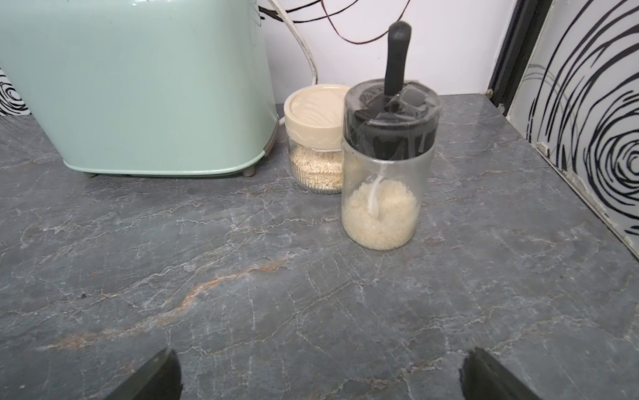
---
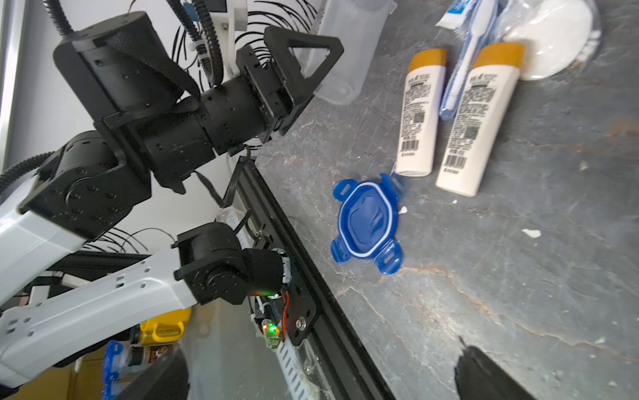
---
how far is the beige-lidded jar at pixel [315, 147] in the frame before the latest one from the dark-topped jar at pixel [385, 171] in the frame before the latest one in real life 3.2 inches.
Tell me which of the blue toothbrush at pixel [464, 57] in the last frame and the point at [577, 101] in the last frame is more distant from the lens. The blue toothbrush at pixel [464, 57] in the last frame.
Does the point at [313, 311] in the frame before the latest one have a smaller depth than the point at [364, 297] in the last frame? Yep.
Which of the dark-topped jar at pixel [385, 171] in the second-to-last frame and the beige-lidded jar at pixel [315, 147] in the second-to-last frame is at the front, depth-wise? The dark-topped jar.
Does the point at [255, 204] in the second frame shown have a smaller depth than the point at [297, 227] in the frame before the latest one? Nope.
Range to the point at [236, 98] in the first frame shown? 10.1 inches.
